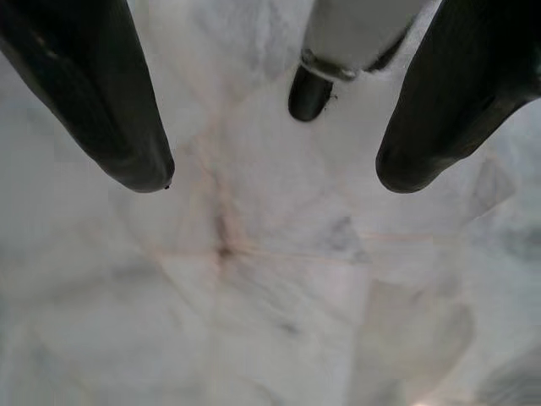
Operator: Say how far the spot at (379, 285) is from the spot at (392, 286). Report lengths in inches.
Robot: 1.1
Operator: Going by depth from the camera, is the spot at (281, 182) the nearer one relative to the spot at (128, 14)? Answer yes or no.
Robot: no
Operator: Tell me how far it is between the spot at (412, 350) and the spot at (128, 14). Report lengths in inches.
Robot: 34.2
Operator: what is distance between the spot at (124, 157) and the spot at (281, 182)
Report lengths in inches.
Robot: 22.7
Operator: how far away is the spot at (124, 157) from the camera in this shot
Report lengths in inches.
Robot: 3.0
